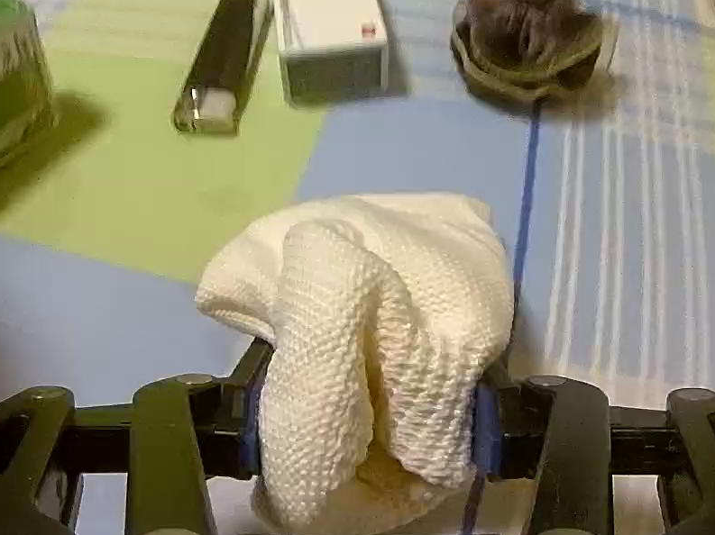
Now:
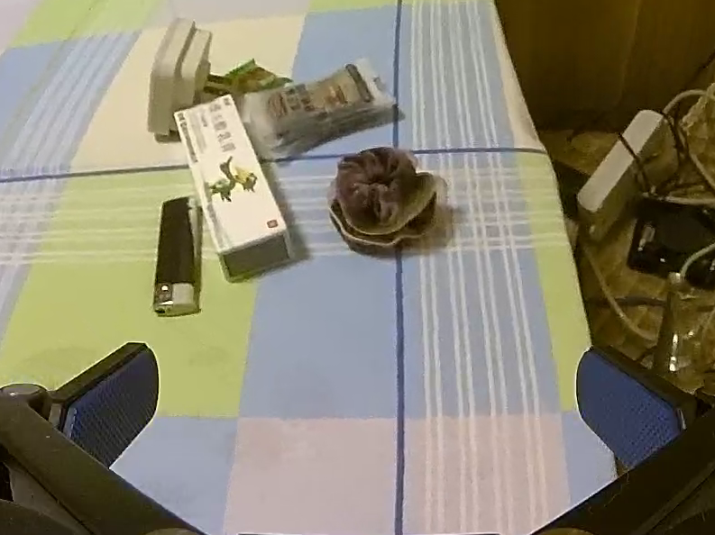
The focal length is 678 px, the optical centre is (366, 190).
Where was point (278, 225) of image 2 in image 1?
[375, 34]
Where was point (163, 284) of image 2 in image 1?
[194, 88]
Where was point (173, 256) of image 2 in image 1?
[218, 59]
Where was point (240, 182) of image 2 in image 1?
out of view
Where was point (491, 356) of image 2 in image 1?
[650, 287]
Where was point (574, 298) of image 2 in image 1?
out of view
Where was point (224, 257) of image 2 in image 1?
[288, 64]
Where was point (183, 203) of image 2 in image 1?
out of view
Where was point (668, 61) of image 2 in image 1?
out of view
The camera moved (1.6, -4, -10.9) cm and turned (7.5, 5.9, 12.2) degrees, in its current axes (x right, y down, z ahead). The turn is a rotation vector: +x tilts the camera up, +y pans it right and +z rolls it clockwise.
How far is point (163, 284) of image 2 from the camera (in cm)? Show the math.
Match in image 1: (194, 88)
Lens distortion: too large to triangulate
Depth by eye ≈ 35.2 cm
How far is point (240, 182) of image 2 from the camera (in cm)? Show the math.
Match in image 1: out of view, so can't triangulate
Depth by eye ≈ 37.1 cm
